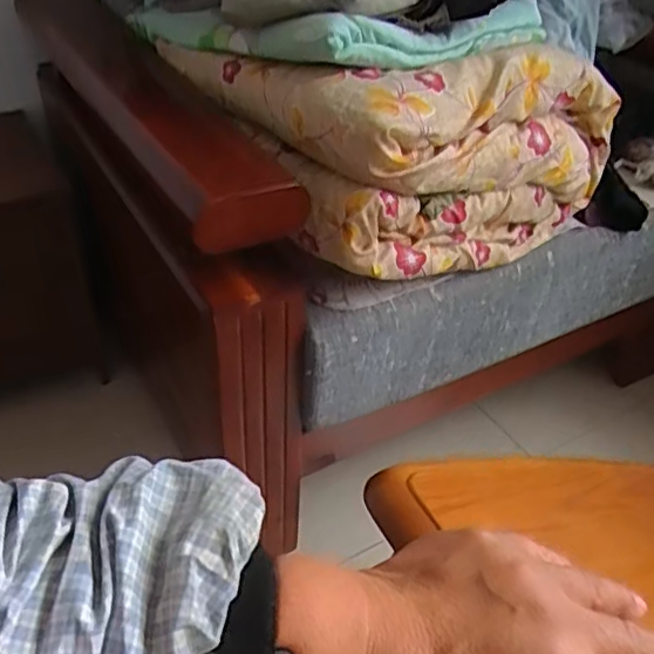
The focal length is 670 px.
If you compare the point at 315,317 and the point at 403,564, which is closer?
the point at 403,564

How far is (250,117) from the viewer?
2.314ft

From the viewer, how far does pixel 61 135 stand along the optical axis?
1060 millimetres

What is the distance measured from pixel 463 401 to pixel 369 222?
1.396 ft

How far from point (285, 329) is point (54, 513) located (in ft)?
1.55

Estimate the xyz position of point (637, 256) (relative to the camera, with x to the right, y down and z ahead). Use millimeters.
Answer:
(439, -100, 951)

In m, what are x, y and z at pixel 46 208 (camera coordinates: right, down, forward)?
(-0.388, -0.164, 0.927)

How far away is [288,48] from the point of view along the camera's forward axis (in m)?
0.65

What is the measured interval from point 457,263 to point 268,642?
0.57m

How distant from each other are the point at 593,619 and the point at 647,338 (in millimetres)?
1069

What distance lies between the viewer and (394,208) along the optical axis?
63.5cm

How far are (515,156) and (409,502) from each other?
491mm

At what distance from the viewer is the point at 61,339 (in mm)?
1114

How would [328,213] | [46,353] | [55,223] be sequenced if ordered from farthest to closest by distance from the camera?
[46,353] → [55,223] → [328,213]

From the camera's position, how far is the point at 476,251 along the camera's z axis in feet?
2.50

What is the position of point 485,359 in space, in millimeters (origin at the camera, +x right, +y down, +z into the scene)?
(209, 42, 884)

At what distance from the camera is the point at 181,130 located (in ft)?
3.04

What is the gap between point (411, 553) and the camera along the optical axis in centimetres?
29.0

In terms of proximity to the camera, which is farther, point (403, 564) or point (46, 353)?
point (46, 353)

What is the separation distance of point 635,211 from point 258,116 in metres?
0.51

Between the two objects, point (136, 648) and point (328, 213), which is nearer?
point (136, 648)

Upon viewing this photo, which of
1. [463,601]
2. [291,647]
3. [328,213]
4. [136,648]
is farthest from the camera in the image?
[328,213]

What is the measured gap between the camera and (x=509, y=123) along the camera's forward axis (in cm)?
71.0
